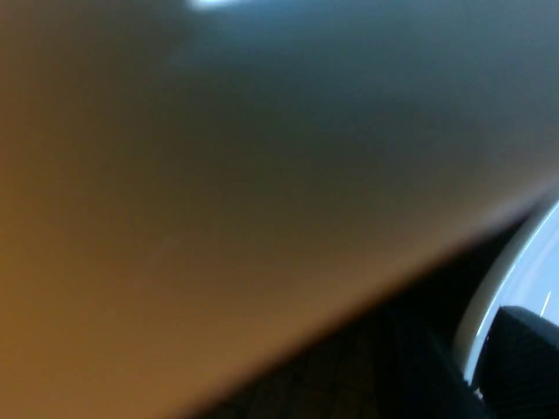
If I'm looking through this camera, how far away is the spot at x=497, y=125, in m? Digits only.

0.135

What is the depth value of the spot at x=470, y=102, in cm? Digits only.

13.0

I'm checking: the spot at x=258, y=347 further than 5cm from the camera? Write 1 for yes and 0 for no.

1

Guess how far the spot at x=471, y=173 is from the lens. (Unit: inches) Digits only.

5.2

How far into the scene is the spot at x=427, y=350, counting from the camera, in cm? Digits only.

9.9

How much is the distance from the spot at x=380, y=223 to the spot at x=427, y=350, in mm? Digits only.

32

